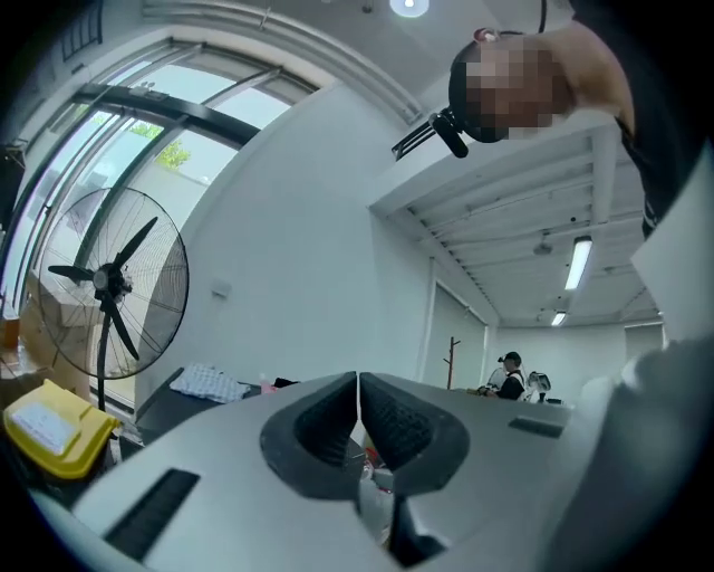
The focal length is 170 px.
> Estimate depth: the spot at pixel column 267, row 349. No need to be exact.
Approximately 1.07 m.
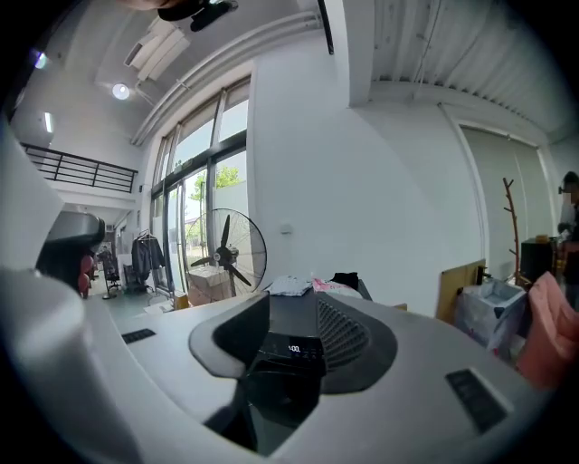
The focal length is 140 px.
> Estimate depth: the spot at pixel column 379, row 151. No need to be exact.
Approximately 1.10 m.
